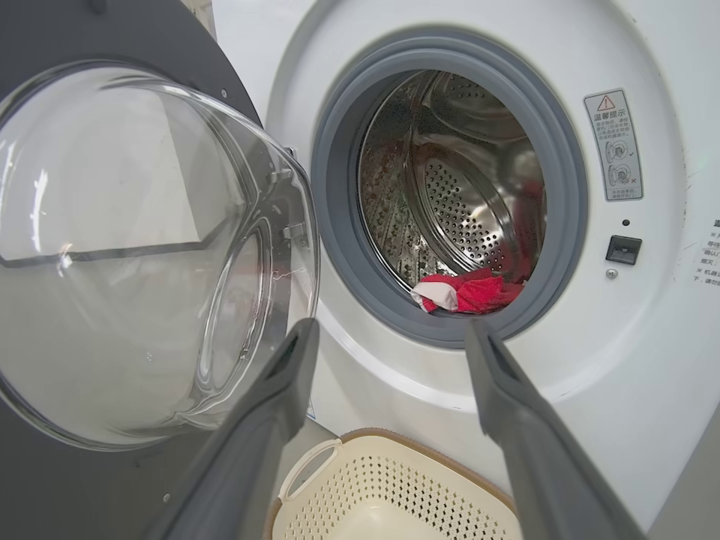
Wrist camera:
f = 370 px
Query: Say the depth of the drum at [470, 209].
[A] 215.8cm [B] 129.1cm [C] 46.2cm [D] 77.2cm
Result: D
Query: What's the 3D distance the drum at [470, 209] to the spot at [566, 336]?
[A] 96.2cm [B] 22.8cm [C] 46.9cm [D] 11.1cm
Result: C
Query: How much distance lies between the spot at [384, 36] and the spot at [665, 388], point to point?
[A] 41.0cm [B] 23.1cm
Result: A
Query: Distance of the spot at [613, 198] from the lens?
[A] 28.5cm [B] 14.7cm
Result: A
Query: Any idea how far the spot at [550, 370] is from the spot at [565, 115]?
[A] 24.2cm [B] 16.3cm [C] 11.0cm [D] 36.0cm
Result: A
